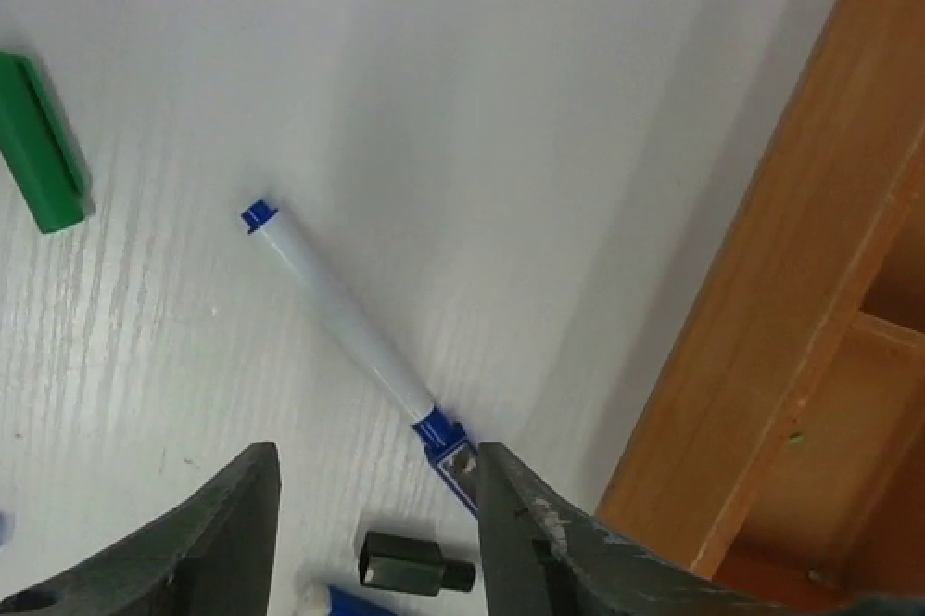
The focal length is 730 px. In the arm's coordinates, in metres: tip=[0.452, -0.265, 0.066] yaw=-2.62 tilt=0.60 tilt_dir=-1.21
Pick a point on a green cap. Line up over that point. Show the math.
Green cap: pixel (6, 88)
Where the gripper would land: (354, 383)
Gap right in the image ≈ -0.077 m
Gap up in the image ≈ 0.074 m
Image right, in the arm's axes = (cos(yaw), sin(yaw)) = (cos(-2.62), sin(-2.62)) = (-0.867, -0.498)
Image up, in the arm's axes = (-sin(yaw), cos(yaw)) = (0.498, -0.867)
Move = gap right × image right + gap up × image up = -0.077 × (-0.867, -0.498) + 0.074 × (0.498, -0.867) = (0.104, -0.026) m
Target = tip + move = (0.452, -0.265) + (0.104, -0.026) = (0.556, -0.291) m
Length of the move = √(0.104² + (-0.026)²) = 0.107 m
Lined up before moving (within 0.02 m)? 0.107 ≥ 0.02, so no
